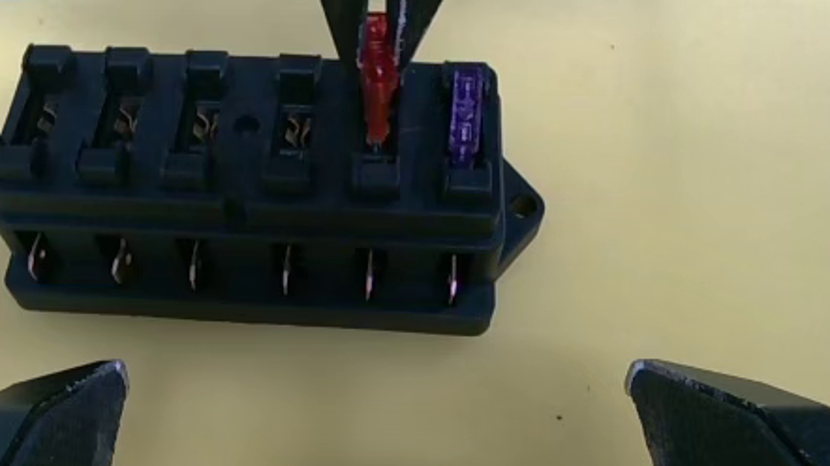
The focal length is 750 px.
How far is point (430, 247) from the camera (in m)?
0.119
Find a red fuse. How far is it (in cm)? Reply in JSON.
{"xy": [374, 72], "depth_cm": 11.2}
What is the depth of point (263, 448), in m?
0.128
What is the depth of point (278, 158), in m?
0.119
